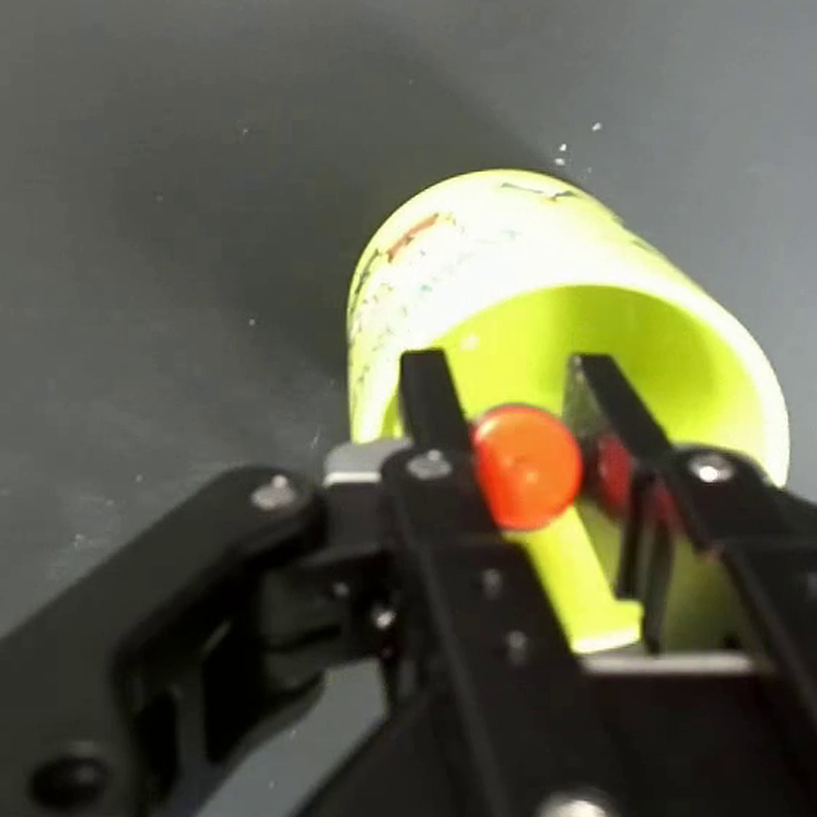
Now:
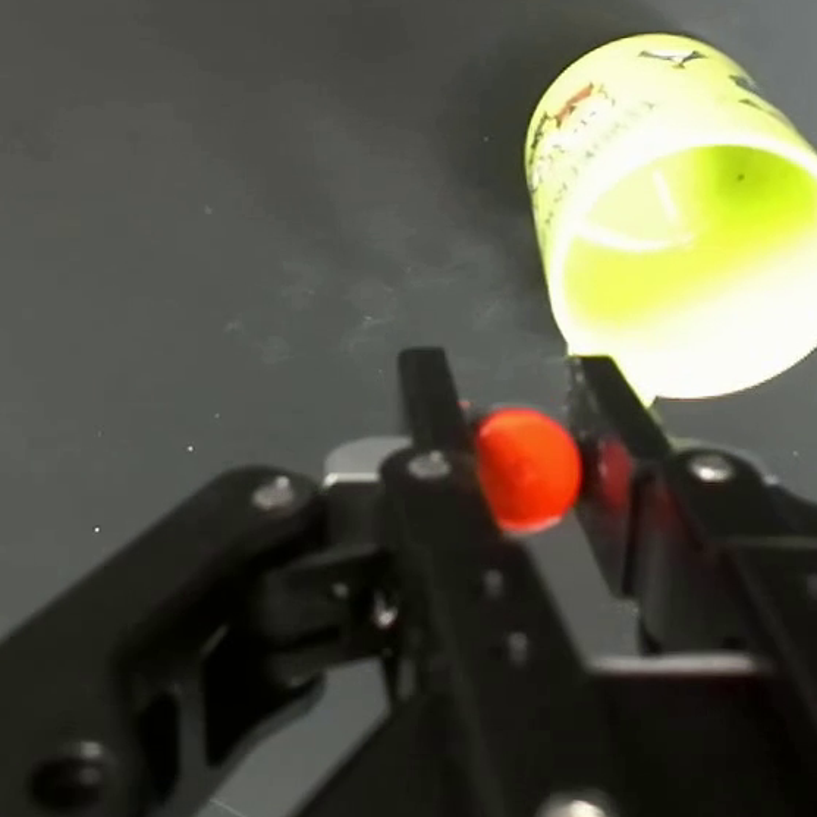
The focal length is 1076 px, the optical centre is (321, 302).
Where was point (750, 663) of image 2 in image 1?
on the gripper
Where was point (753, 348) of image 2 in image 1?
hidden
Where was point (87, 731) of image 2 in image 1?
on the gripper
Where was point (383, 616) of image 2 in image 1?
on the gripper
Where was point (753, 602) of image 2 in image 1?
on the gripper
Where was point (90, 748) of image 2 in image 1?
on the gripper
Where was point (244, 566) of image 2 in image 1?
on the gripper
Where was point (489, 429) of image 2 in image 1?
on the gripper
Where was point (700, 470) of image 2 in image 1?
on the gripper
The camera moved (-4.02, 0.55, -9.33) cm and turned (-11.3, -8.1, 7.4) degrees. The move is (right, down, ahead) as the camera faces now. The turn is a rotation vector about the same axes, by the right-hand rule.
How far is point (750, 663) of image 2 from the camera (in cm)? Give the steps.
Match in image 1: it moves with the camera, so can't triangulate
Estimated depth ≈ 9.4 cm
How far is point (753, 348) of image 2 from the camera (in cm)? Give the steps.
Match in image 1: hidden, so can't triangulate
Estimated depth ≈ 31.4 cm
